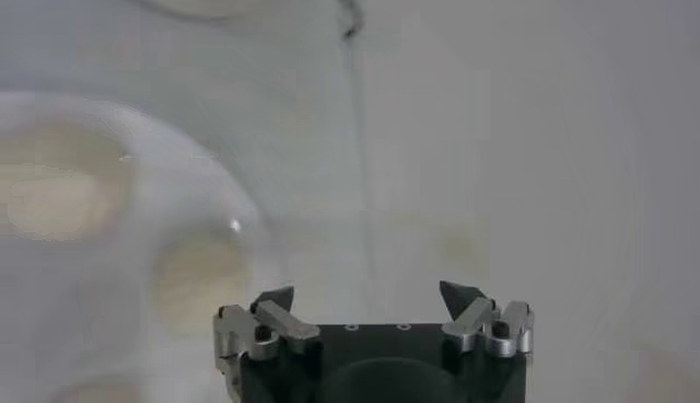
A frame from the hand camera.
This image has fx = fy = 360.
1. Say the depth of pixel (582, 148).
38.4 centimetres.
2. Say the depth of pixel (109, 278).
28.3 centimetres.
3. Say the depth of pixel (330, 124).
42.4 centimetres.
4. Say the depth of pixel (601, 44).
37.8 centimetres.
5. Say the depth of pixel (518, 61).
42.2 centimetres.
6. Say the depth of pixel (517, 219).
41.8 centimetres.
